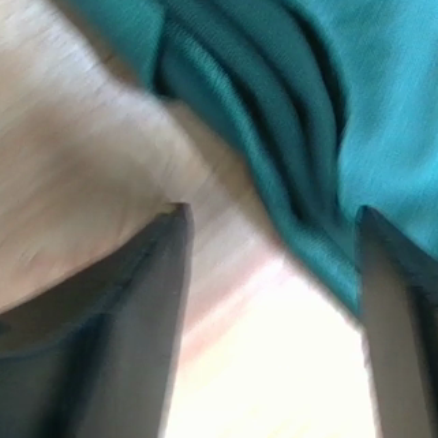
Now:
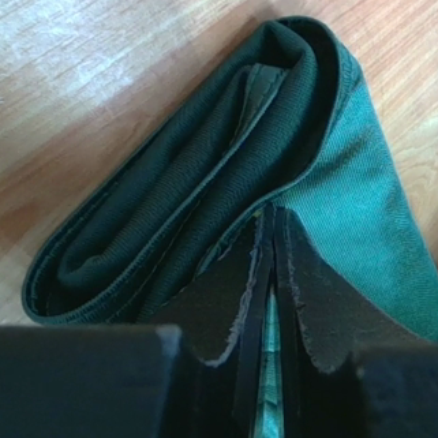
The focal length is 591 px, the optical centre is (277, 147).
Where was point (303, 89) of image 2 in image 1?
out of view
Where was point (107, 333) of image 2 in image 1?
on the gripper
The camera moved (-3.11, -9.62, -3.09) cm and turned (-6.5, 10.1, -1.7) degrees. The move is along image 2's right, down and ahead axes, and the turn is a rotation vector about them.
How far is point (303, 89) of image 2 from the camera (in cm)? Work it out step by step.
Match in image 1: out of view, so can't triangulate
Depth by eye ≈ 14.0 cm
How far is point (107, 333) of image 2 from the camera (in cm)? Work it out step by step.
Match in image 1: it moves with the camera, so can't triangulate
Depth by eye ≈ 3.4 cm
